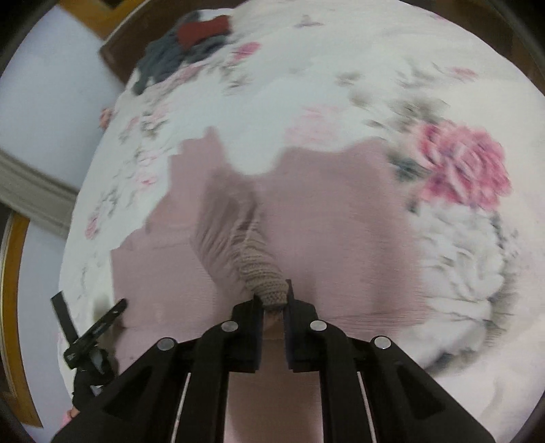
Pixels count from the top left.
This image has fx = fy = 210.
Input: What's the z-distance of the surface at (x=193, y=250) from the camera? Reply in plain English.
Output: From where the picture was taken, the surface at (x=193, y=250) is about 24.5 centimeters away.
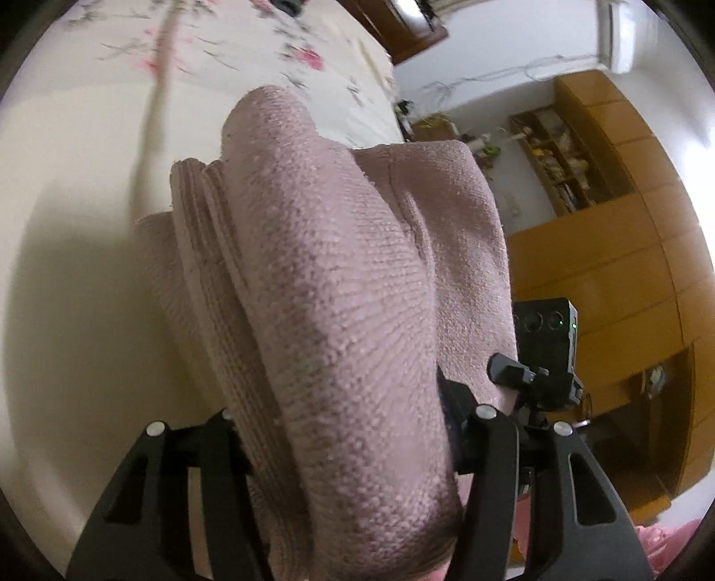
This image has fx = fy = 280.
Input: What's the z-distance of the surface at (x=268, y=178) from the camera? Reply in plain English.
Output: From where the picture was taken, the surface at (x=268, y=178) is about 7.5 centimeters away.
